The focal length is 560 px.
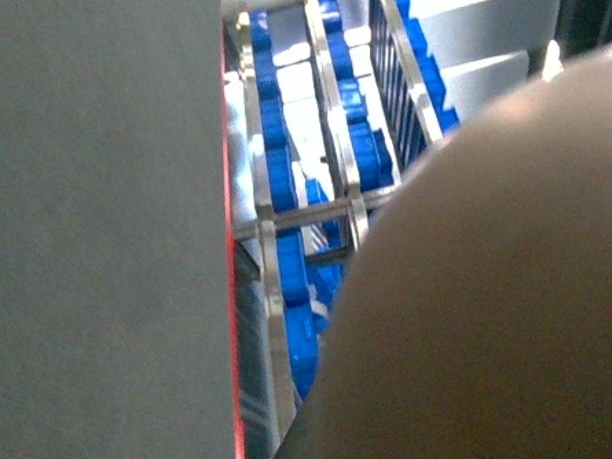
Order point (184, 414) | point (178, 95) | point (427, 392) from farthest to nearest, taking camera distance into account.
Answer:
point (178, 95)
point (184, 414)
point (427, 392)

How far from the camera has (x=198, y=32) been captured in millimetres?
824

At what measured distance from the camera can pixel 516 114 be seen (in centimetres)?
6.8

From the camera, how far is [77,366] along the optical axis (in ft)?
1.12

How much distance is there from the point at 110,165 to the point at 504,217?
431mm

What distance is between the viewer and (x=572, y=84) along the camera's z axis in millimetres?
66

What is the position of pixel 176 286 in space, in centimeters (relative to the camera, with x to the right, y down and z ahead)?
(-12.0, 5.3, 52.4)

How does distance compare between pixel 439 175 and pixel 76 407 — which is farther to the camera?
pixel 76 407

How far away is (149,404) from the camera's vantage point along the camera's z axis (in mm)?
416

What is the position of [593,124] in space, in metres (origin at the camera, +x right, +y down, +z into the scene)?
(0.032, -0.012, 0.060)

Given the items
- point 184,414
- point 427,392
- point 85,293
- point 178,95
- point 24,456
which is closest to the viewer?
point 427,392

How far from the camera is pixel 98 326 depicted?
37.4cm

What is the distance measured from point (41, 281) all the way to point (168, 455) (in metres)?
0.18

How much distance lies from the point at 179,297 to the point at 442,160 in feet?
1.57

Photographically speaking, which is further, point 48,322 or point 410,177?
point 48,322

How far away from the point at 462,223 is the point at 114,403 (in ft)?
1.18

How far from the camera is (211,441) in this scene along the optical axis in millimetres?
516

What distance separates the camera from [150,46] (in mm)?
607

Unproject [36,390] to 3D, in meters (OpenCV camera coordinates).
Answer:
(-0.142, 0.086, 0.300)

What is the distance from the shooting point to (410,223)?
2.74 inches

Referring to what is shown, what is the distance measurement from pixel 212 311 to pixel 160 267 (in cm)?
12.2

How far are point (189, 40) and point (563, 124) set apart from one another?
2.516 ft

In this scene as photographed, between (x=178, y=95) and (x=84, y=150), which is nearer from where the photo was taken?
(x=84, y=150)
